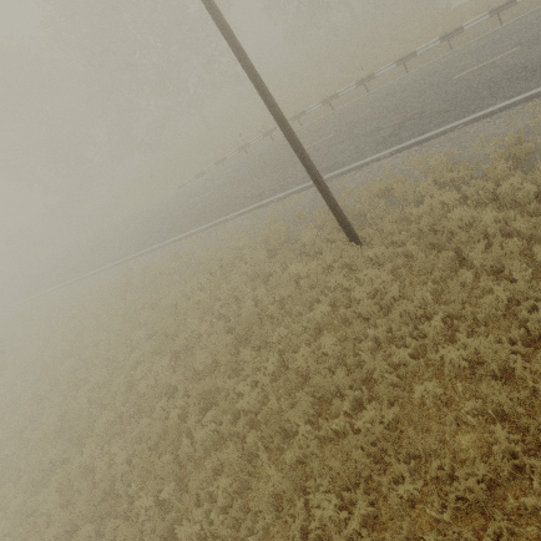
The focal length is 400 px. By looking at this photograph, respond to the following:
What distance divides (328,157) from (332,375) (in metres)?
10.9

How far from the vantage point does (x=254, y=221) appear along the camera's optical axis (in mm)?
17255

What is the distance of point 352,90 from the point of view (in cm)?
2286

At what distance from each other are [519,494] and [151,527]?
7.06 m

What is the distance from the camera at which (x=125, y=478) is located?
10.0 meters

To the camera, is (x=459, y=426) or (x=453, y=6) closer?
(x=459, y=426)

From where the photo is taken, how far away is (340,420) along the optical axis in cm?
830

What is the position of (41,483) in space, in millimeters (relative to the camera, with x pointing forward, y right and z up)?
(11930, -6957, -6391)

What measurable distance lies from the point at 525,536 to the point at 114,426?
10050 mm

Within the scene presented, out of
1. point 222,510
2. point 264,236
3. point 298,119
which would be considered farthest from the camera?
point 298,119

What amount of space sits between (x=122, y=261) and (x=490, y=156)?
62.4 feet

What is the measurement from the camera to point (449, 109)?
1456 centimetres

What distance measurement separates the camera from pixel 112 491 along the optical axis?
1012 cm

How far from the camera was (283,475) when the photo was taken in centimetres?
834

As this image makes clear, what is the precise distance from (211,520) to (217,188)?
17233 mm

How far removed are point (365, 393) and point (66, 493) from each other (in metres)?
8.91

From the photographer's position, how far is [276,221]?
52.7 feet

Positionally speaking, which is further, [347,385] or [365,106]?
[365,106]

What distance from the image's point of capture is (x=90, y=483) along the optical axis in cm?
1088

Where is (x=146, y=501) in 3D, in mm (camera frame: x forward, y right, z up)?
(8937, -2778, -5068)

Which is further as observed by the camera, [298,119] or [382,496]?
[298,119]

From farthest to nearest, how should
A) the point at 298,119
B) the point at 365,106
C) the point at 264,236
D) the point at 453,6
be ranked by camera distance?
the point at 453,6, the point at 298,119, the point at 365,106, the point at 264,236
